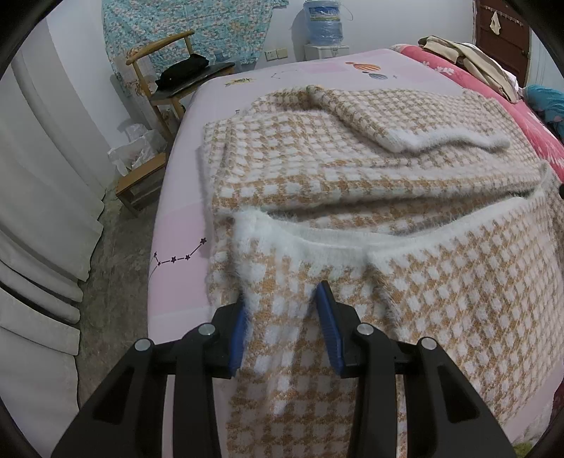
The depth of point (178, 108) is seventy-six centimetres.
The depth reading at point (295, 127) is sixteen centimetres.
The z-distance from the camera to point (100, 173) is one hundred one centimetres.
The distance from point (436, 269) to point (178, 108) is one hundred four centimetres.
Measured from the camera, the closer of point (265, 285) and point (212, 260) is point (265, 285).
